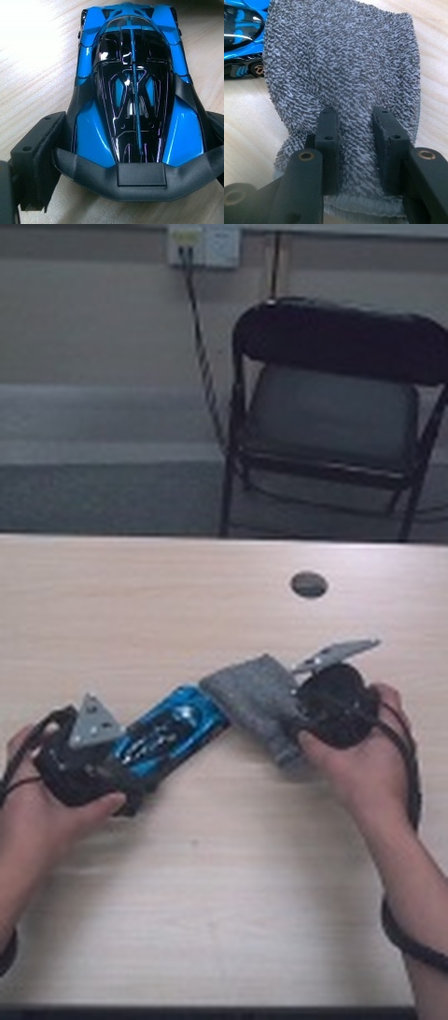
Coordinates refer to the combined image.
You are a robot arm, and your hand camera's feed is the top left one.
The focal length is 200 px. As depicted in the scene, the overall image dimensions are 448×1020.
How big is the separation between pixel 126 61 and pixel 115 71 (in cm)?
1.0

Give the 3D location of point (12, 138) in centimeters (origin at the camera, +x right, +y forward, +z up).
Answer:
(-5.8, 11.9, -1.6)

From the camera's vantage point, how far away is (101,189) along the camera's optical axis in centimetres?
7.1

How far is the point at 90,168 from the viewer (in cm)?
6.6

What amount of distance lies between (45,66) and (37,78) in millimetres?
12

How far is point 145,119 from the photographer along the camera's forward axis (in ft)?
0.293

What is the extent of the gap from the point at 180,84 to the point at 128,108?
1.23 inches

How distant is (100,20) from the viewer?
0.130 m

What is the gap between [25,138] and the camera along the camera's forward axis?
7.1 centimetres

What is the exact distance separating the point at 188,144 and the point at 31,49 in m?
0.138

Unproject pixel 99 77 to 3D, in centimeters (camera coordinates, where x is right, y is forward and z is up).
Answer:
(-0.6, 9.3, 1.6)

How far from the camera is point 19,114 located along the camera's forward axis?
128 millimetres

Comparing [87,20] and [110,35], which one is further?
[87,20]

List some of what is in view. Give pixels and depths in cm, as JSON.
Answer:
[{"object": "blue toy car", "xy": [133, 93], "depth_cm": 9.4}]

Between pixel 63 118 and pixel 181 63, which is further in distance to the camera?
pixel 181 63

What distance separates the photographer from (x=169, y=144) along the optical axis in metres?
0.084

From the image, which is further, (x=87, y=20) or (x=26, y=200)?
(x=87, y=20)

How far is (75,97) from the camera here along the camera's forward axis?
0.089m
